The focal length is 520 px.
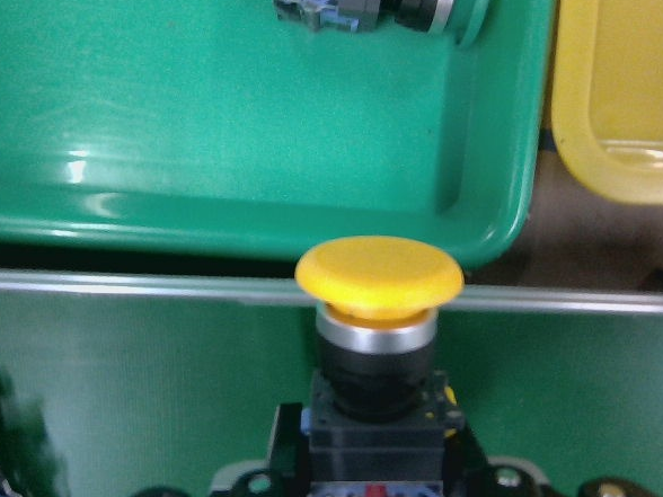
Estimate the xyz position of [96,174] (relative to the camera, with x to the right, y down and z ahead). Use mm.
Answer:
(-99, -32, 221)

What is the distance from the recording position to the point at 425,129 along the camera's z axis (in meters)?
0.23

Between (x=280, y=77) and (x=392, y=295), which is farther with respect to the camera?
(x=280, y=77)

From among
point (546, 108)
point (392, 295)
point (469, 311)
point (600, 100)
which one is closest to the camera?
point (392, 295)

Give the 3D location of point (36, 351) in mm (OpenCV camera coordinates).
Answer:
(-93, 32, 164)

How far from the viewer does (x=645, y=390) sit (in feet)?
0.57

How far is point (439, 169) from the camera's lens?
0.745 ft

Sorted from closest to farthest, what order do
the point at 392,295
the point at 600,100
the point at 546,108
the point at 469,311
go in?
1. the point at 392,295
2. the point at 469,311
3. the point at 546,108
4. the point at 600,100

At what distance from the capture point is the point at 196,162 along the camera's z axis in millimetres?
222

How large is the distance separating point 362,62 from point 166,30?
81mm

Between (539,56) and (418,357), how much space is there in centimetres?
13.8

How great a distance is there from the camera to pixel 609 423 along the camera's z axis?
0.18 metres

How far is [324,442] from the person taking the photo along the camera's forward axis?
0.12m

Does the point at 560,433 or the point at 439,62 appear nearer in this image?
the point at 560,433

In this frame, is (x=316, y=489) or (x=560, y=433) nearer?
(x=316, y=489)

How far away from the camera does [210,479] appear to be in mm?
175

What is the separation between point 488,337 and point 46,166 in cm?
18.9

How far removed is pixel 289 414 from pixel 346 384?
3.4cm

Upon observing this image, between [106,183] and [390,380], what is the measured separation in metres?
0.16

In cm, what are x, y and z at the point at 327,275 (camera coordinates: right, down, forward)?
(-0.1, 0.6, 12.2)

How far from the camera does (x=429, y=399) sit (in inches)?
5.15

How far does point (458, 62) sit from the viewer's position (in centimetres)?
22.0

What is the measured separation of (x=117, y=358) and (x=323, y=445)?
79mm
